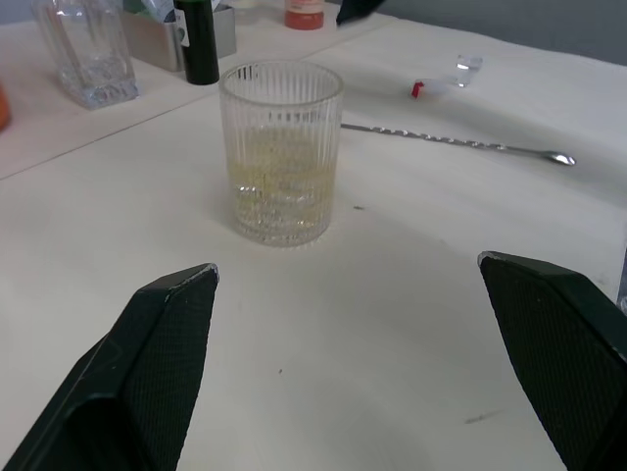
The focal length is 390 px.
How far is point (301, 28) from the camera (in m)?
0.604
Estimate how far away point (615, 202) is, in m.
0.293
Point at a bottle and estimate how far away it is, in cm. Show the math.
Position in the image: (194, 14)
Opposite edges: (181, 43), (215, 39)
Apparent span = sqrt((215 - 181)^2 + (43 - 39)^2) = 34 px
Physical span: about 3.6 cm
Depth = focal length * physical span / apparent span = 390 * 3.6 / 34 = 41.3 cm
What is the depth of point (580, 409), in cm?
6.5
